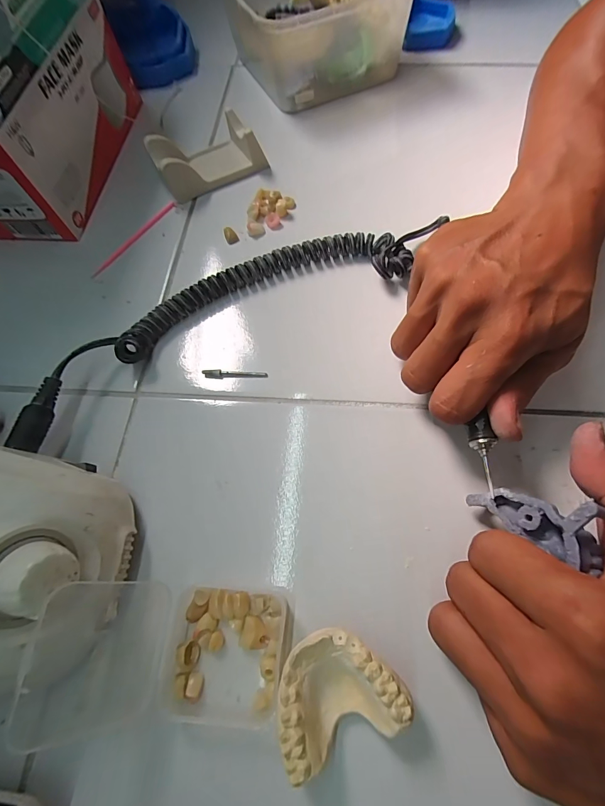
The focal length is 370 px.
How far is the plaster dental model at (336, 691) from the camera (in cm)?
17.3
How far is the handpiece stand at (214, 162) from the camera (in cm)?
31.7
